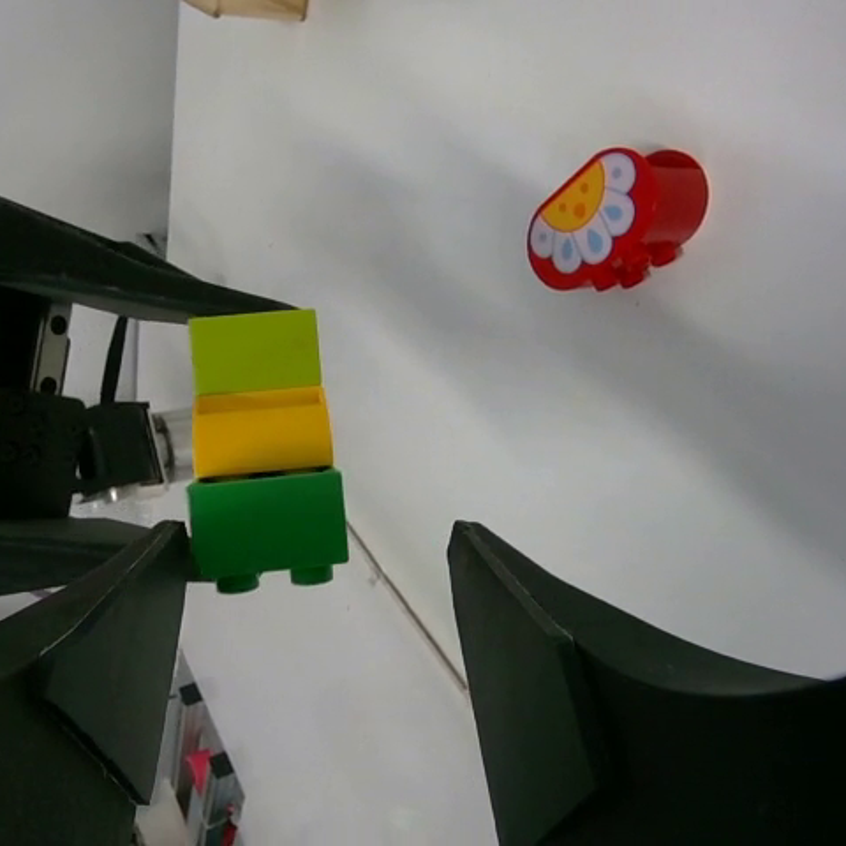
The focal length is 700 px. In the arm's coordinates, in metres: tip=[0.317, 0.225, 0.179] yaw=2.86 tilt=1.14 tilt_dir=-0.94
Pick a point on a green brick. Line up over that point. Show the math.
Green brick: pixel (267, 524)
Going straight down, the gripper lands at: (325, 530)
Gap right in the image: about -0.007 m
Gap up in the image: about 0.002 m
Image right, in the arm's axes = (cos(yaw), sin(yaw)) = (cos(2.86), sin(2.86)) = (-0.961, 0.278)
Image up, in the arm's axes = (-sin(yaw), cos(yaw)) = (-0.278, -0.961)
Move = gap right * image right + gap up * image up = -0.007 * (-0.961, 0.278) + 0.002 * (-0.278, -0.961) = (0.006, -0.004) m
Goal = tip + move = (0.317, 0.225) + (0.006, -0.004) = (0.323, 0.221) m
Length of the move = sqrt(0.006^2 + (-0.004)^2) = 0.007 m
Lined up before moving (within 0.02 m)? 0.007 < 0.02, so yes
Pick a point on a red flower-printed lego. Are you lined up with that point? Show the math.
Red flower-printed lego: pixel (615, 215)
Going straight down, the gripper lands at: (325, 530)
Gap right in the image: about -0.054 m (measured parallel to the ground, though from here the point appears right of the landing spot)
Gap up in the image: about 0.070 m
Image right, in the arm's axes = (cos(yaw), sin(yaw)) = (cos(2.86), sin(2.86)) = (-0.961, 0.278)
Image up, in the arm's axes = (-sin(yaw), cos(yaw)) = (-0.278, -0.961)
Move = gap right * image right + gap up * image up = -0.054 * (-0.961, 0.278) + 0.070 * (-0.278, -0.961) = (0.032, -0.082) m
Goal = tip + move = (0.317, 0.225) + (0.032, -0.082) = (0.349, 0.143) m
Length of the move = sqrt(0.032^2 + (-0.082)^2) = 0.088 m
Lined up (within 0.02 m)? 0.088 >= 0.02, so no
